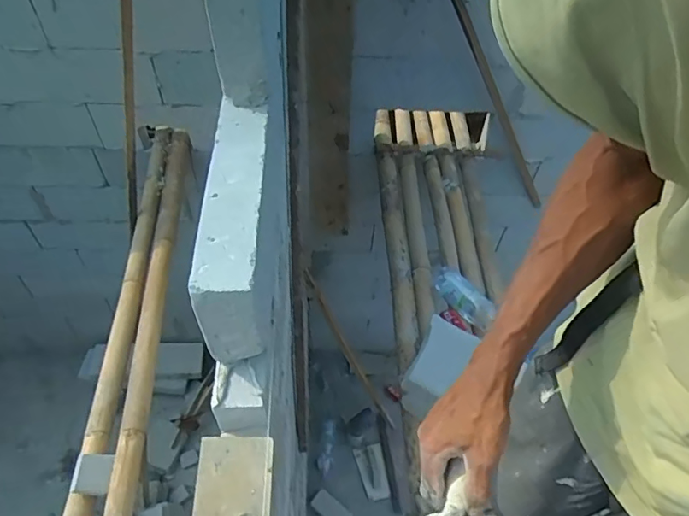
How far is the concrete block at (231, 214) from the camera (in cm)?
73.5
